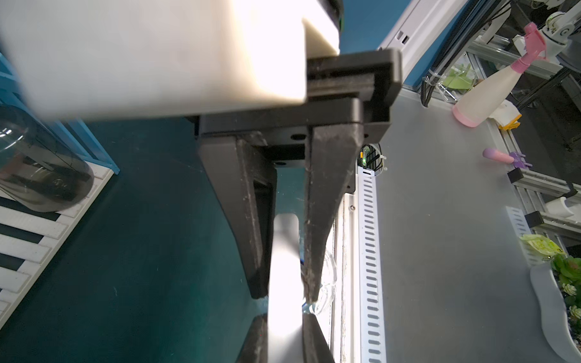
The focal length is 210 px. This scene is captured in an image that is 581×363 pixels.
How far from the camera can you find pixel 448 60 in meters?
0.56

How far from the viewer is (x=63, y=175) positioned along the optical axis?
0.866 ft

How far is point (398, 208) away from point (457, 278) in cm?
15.1

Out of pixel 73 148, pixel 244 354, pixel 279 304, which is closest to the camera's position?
pixel 244 354

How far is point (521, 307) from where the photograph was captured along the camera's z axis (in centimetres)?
38.3

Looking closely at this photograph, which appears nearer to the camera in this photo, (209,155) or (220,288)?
(209,155)

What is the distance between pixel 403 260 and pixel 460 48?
19.42 inches

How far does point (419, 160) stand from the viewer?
1.666ft

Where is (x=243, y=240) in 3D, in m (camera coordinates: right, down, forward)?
(-0.024, 0.028, 0.106)

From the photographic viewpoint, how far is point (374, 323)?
1.027 feet

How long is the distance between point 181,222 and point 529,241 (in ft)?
2.29

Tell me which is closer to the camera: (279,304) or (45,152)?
(279,304)

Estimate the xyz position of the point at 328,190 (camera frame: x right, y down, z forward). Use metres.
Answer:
(0.017, 0.004, 0.096)

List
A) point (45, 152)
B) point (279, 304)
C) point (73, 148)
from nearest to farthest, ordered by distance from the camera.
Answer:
point (279, 304) < point (45, 152) < point (73, 148)

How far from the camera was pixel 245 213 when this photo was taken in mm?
102

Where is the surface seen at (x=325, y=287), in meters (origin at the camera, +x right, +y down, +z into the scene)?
(0.053, 0.153, 0.322)

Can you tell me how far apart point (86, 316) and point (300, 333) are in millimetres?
318

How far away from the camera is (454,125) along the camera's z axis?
60.8 cm

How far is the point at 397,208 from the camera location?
1.401 ft

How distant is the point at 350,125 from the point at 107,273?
0.35m

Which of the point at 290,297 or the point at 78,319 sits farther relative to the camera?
the point at 78,319

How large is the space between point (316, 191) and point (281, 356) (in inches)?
2.38

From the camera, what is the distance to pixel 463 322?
13.61 inches
